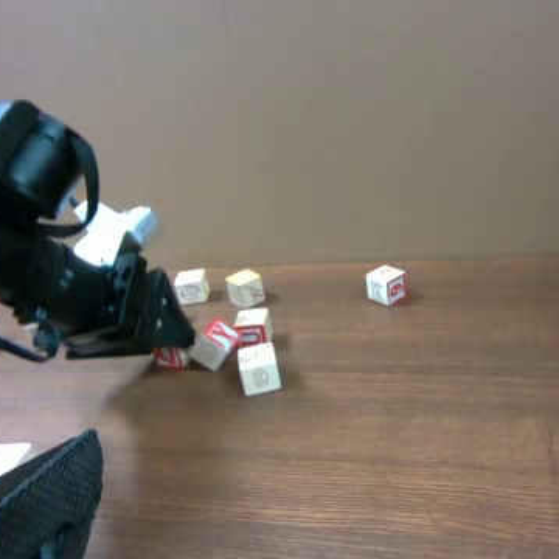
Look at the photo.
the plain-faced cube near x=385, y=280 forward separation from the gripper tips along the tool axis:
403 mm
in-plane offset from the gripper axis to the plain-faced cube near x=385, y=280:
right: 40 mm, down: 147 mm
